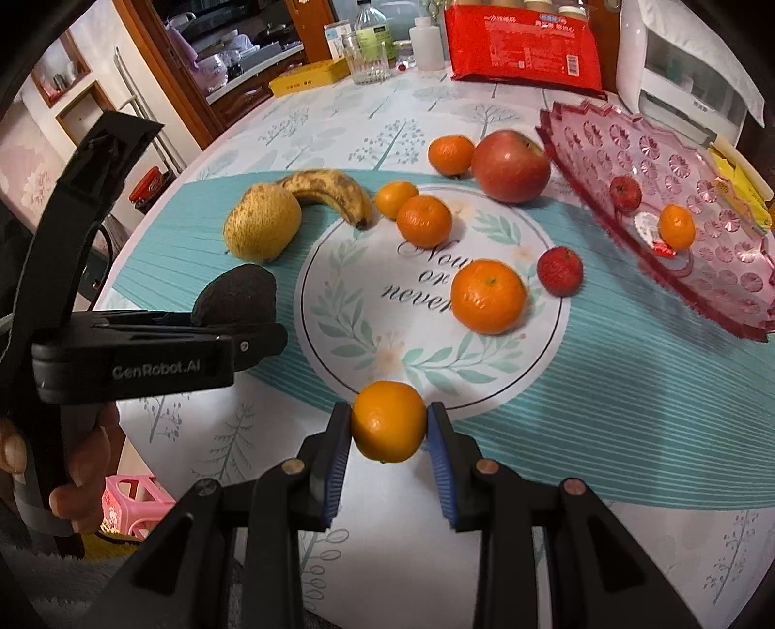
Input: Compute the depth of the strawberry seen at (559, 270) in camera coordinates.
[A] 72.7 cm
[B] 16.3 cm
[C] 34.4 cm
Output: B
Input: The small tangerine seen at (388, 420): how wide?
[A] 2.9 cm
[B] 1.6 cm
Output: A
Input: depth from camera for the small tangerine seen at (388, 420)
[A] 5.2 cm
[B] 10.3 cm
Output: B
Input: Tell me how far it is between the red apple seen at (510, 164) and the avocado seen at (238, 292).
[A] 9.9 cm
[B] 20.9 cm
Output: B
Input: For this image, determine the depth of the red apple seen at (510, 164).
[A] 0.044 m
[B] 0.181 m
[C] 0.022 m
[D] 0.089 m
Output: B
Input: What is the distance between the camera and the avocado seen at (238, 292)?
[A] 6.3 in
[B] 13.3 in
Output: A
